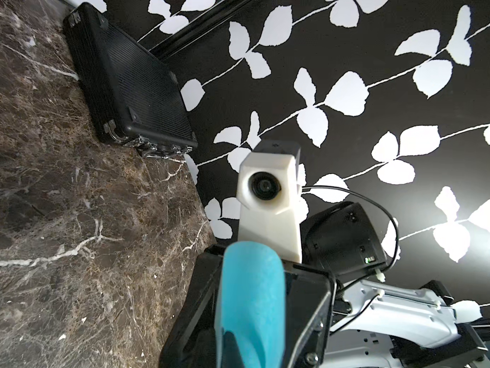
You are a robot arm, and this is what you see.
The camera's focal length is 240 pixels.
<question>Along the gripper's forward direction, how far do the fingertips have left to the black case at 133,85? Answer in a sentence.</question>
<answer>Moving straight along its axis, the tool tip reaches the level of the black case at 133,85 after 0.411 m.</answer>
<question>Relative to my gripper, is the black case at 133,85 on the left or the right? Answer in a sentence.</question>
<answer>The black case at 133,85 is positioned to the gripper's left.</answer>
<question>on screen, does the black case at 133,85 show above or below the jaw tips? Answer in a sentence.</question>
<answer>In the image, the black case at 133,85 is above the jaw tips.</answer>
